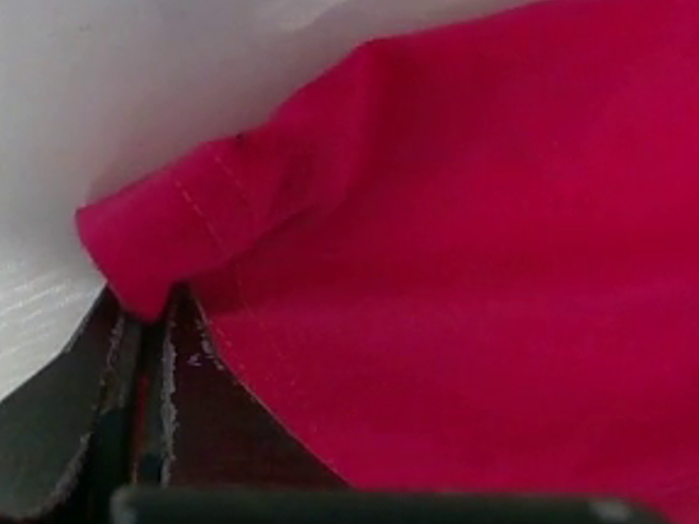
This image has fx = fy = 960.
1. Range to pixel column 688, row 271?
Approximately 6.7 in.
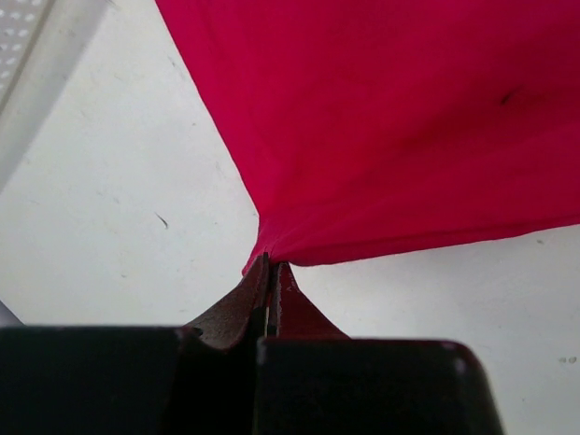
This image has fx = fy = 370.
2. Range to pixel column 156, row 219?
Approximately 10.6 in.
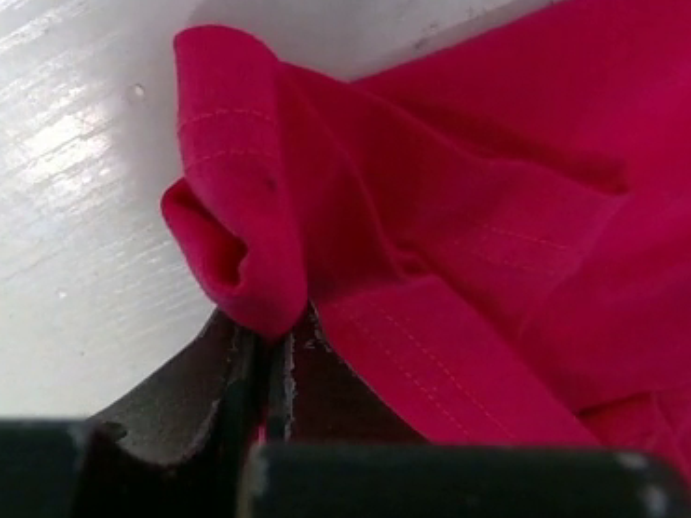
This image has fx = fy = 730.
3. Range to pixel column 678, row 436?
Approximately 8.1 in.
